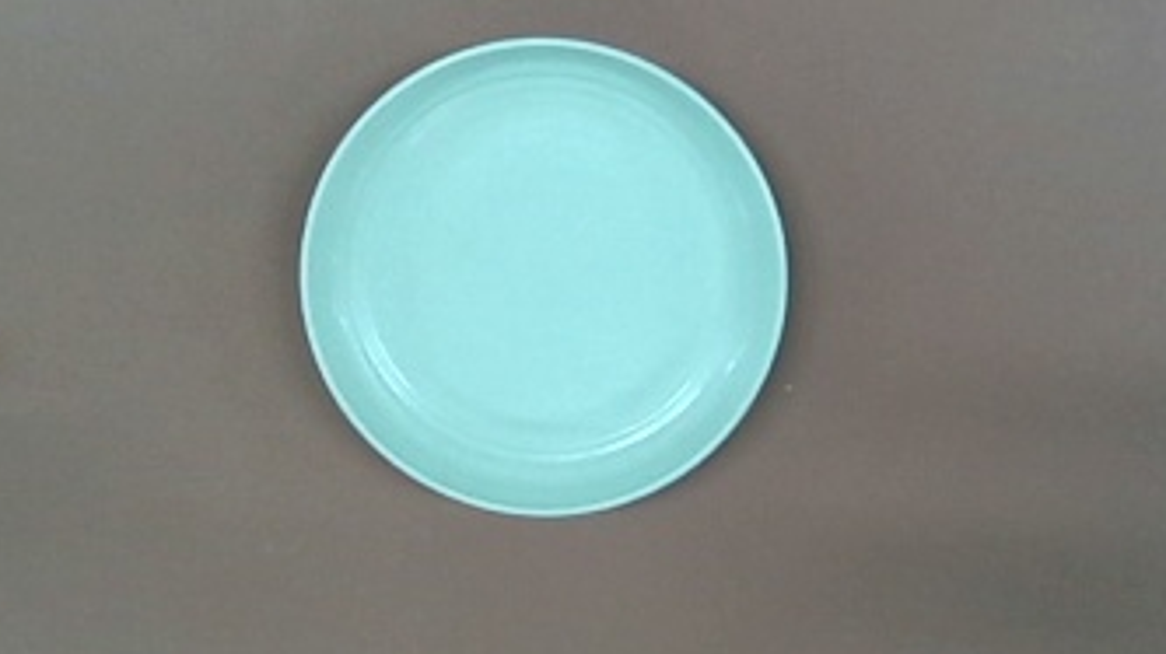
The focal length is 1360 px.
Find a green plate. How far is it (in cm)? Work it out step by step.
Location: (540, 278)
Edge pixels: (299, 278), (789, 278)
Span in the image = 789 - 299 = 490 px
Physical span: about 20.2 cm
Depth = focal length * physical span / span in the image = 1360 * 20.2 / 490 = 56.1 cm
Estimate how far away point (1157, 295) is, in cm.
57.9
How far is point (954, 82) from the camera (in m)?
0.56
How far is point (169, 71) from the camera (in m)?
0.57
